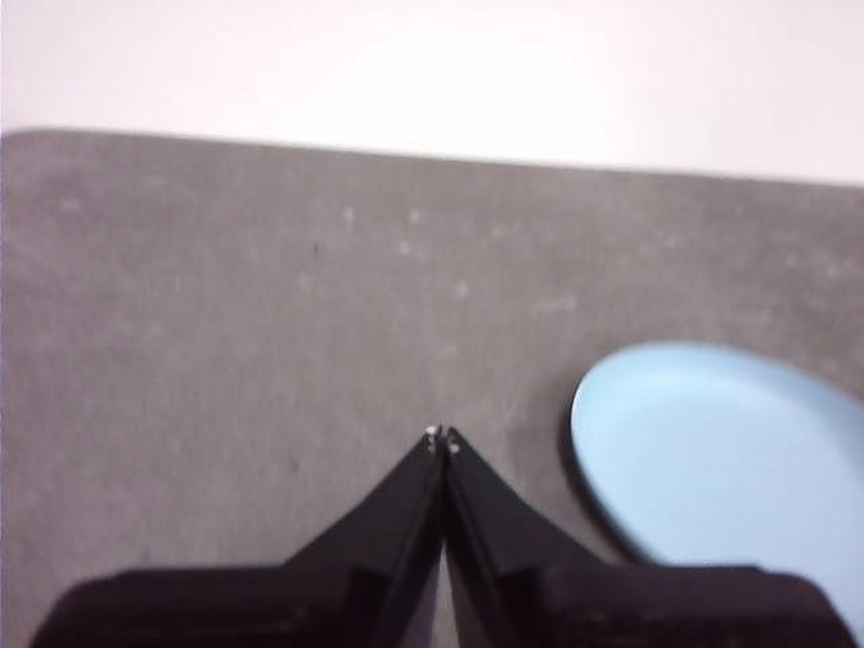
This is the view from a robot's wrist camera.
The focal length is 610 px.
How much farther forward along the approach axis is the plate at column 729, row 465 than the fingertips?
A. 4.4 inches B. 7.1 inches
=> B
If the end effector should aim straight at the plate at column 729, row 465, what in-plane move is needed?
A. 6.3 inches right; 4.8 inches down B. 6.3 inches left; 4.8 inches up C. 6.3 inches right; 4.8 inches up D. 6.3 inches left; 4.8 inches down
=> A
